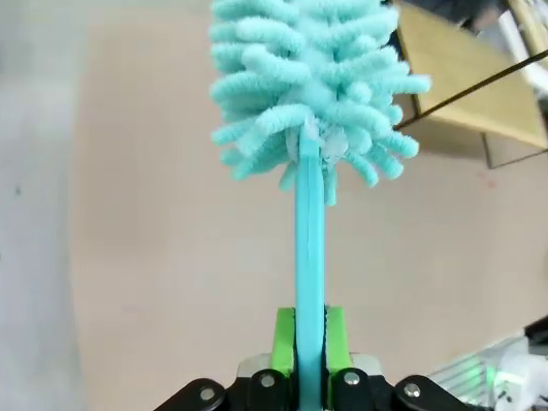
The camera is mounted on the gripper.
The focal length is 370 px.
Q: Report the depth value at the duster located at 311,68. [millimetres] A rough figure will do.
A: ~134 millimetres
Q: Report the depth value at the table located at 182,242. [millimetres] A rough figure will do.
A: ~453 millimetres
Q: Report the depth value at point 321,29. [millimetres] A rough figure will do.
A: ~134 millimetres
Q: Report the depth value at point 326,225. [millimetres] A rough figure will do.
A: ~540 millimetres
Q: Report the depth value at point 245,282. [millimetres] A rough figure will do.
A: ~475 millimetres
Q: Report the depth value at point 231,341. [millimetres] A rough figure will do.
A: ~451 millimetres
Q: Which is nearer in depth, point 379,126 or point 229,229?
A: Point 379,126
